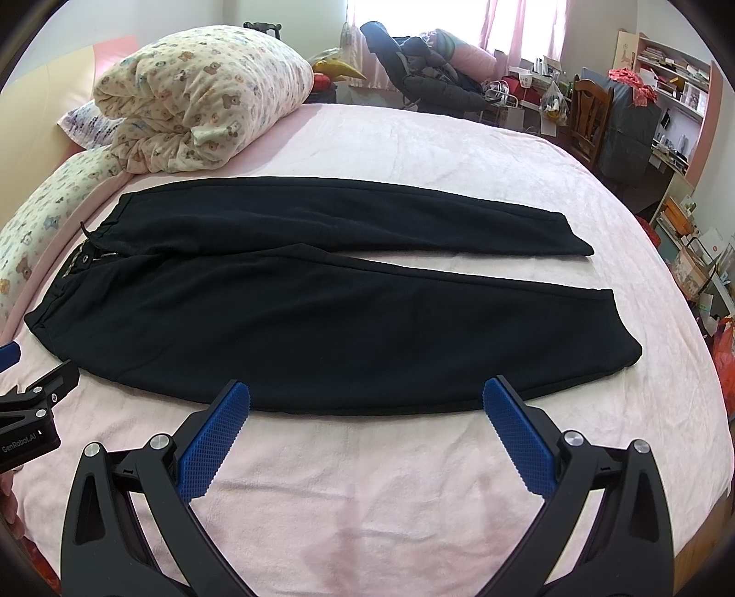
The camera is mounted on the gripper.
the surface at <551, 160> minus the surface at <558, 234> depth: 0.311 metres.
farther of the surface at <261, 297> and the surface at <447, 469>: The surface at <261, 297>.
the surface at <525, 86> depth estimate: 1.204 metres.
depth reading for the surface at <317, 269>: 0.283 metres.
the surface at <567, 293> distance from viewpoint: 0.298 metres.
